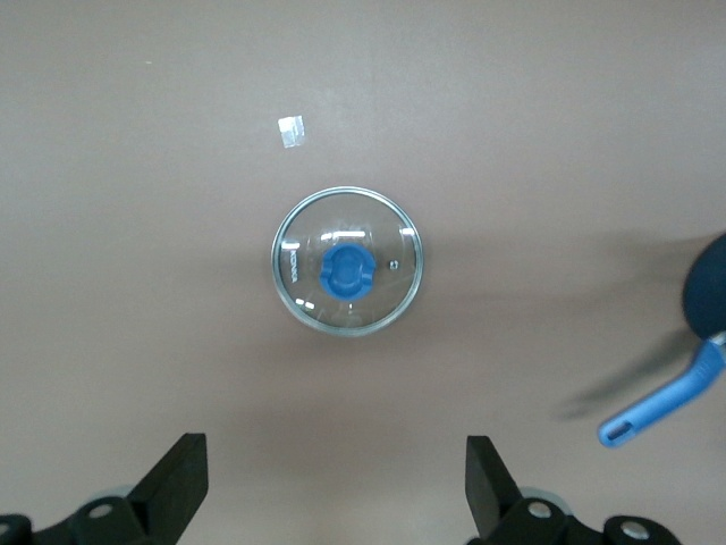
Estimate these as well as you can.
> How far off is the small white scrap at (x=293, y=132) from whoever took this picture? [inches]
Roughly 18.3 in from the viewpoint.
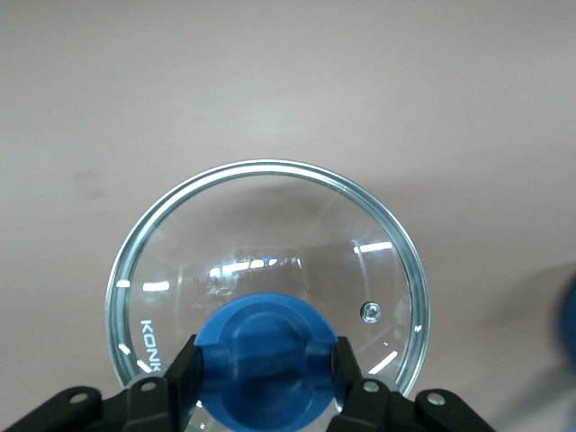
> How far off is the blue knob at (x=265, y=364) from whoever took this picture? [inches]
Roughly 5.4 in from the viewpoint.
